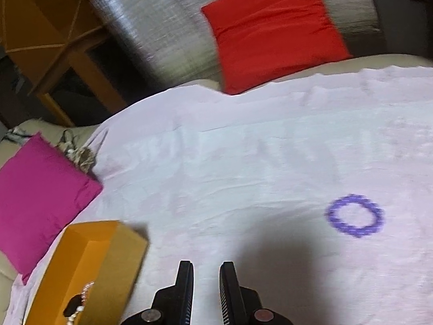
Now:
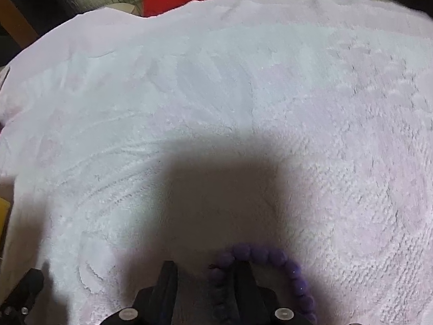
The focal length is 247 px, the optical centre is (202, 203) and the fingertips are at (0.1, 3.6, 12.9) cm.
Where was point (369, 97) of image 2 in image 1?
[405, 162]
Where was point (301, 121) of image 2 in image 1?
[366, 185]
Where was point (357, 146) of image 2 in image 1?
[398, 196]
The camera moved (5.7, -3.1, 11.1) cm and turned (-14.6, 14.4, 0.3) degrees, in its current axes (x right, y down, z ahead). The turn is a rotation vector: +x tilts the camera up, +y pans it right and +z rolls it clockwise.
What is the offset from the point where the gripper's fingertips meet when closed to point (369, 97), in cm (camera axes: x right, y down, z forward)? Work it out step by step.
Same point in image 1: (405, 162)
Lens distortion: too large to triangulate
Estimated depth: about 14.3 cm
Right of the camera: about 12.6 cm
Down from the camera: about -8.1 cm
Offset = (right, down, depth) - fingertips = (12.6, -8.1, 14.3) - (0.1, 3.6, 12.9) = (12.5, -11.7, 1.4) cm
Between the fingers? no
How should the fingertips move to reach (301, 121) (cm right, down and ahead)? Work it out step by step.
Same point in image 1: (366, 185)
Lens distortion: too large to triangulate
Estimated depth: about 15.2 cm
Right of the camera: about 6.8 cm
Down from the camera: about -5.6 cm
Offset = (right, down, depth) - fingertips = (6.8, -5.6, 15.2) - (0.1, 3.6, 12.9) = (6.7, -9.2, 2.3) cm
Between the fingers? no
